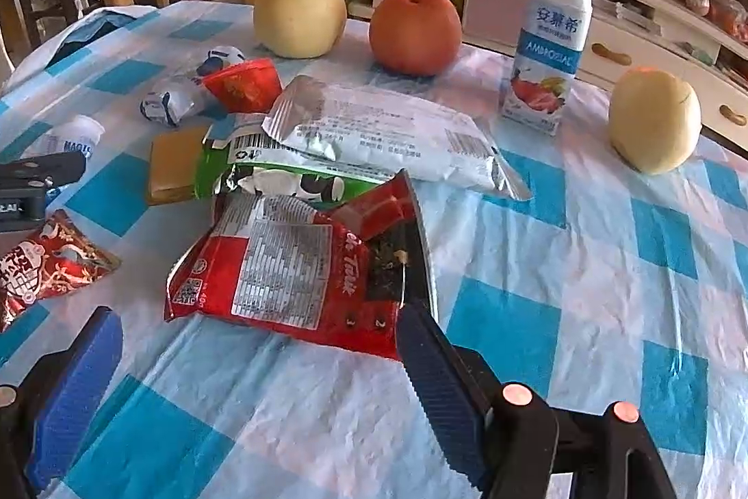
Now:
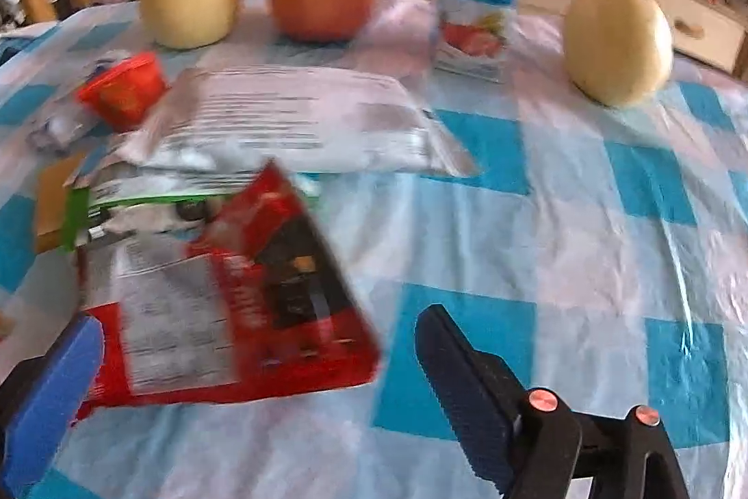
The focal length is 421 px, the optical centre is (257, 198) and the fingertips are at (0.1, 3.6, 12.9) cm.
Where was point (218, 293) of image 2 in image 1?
[329, 257]
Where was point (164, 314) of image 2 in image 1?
[280, 259]
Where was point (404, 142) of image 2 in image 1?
[479, 165]
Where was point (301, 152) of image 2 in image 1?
[403, 157]
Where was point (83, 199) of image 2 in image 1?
[222, 157]
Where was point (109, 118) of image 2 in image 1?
[226, 103]
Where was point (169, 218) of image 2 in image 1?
[296, 187]
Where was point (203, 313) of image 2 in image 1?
[311, 269]
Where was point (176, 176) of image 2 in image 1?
[305, 156]
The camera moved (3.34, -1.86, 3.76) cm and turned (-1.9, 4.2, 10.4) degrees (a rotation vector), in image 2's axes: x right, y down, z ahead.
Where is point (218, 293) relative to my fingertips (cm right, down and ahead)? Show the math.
Same point in image 1: (329, 257)
Lens distortion: small
Corrected for the turn = (329, 257) rotated by (1.9, -4.2, -10.4) degrees = (306, 231)
Shift in x = 306 − 218 = 88 px
Pixels from centre = 306 − 257 = 49 px
Depth = (focal length × move right − pixels from centre × move ahead) / shift = (421 × 3.34 − 49 × 3.76) / 88 = (1406.14 − 184.24) / 88 = 1221.9 / 88 = 13.9 cm
Right of the camera = (x − centre x) × depth / focal length = (218 − 257) × 13.9 / 421 = -1.3 cm
Down from the camera = (y − centre y) × depth / focal length = (293 − 198) × 13.9 / 421 = 3.1 cm
Offset = (right, down, depth) − fingertips = (-1.3, 3.1, 13.9) − (0.1, 3.6, 12.9) = (-1.4, -0.5, 1.0) cm
If I closed now, would that point be between the fingertips? maybe
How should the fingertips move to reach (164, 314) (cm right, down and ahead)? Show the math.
Same point in image 1: (280, 259)
Lens distortion: small
Corrected for the turn = (280, 259) rotated by (1.9, -4.2, -10.4) degrees = (259, 242)
Shift in x = 259 − 164 = 95 px
Pixels from centre = 259 − 257 = 2 px
Depth = (focal length × move right − pixels from centre × move ahead) / shift = (421 × 3.34 − 2 × 3.76) / 95 = (1406.14 − 7.52) / 95 = 1398.62 / 95 = 14.7 cm
Right of the camera ≈ -3.4 cm
Down from the camera ≈ 4.2 cm
Offset = (right, down, depth) − fingertips = (-3.4, 4.2, 14.7) − (0.1, 3.6, 12.9) = (-3.5, 0.6, 1.8) cm
If I closed now, would that point be between the fingertips? no
